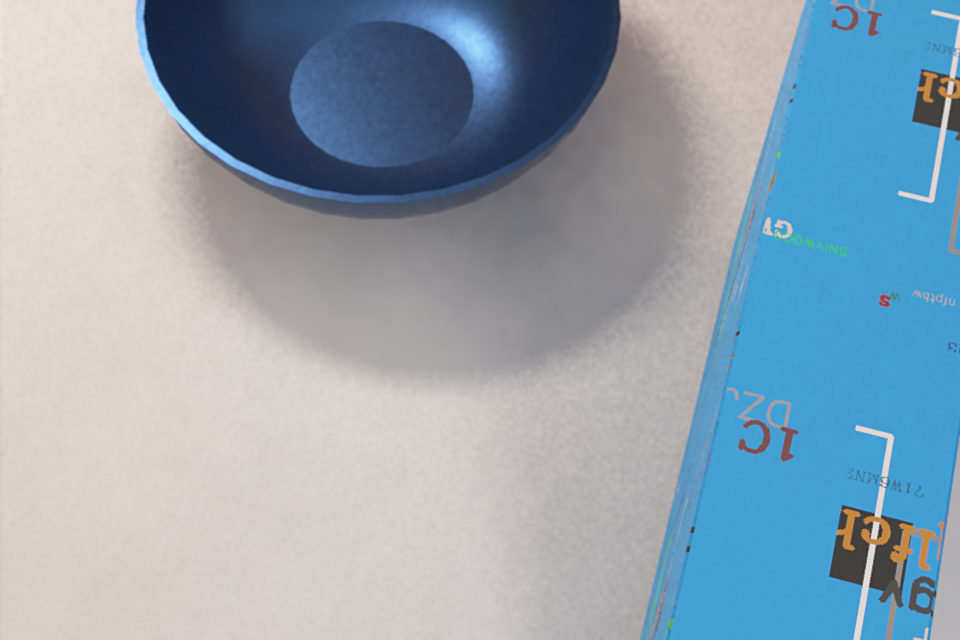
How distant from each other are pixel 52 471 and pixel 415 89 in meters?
0.214

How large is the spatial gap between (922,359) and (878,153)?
0.062 meters

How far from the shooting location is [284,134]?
680 mm

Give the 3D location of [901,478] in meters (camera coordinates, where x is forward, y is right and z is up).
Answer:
(0.404, 0.100, -0.038)

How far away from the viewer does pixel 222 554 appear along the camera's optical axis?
59.5 centimetres

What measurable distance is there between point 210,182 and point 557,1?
15.8 cm

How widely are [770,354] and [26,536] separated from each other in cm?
29.9

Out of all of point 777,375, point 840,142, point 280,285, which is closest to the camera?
point 777,375

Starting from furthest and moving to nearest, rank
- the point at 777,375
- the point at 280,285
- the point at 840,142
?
the point at 280,285 > the point at 840,142 > the point at 777,375

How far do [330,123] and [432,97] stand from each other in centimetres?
4.3

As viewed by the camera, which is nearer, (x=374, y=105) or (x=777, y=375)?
(x=777, y=375)

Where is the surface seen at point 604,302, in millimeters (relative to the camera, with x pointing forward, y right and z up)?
(652, 48, 7)

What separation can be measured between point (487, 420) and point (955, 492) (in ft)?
0.564

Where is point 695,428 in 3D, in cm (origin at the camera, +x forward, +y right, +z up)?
(55.9, 7.1, -3.6)

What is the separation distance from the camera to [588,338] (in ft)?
2.112

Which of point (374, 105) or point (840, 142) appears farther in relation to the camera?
point (374, 105)

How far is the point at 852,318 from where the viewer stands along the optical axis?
1.396ft

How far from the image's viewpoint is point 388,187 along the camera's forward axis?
26.31 inches

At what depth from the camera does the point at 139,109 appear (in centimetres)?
69.1

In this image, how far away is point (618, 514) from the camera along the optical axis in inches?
23.92

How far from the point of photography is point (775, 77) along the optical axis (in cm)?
70.9

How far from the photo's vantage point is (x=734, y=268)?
0.576 meters
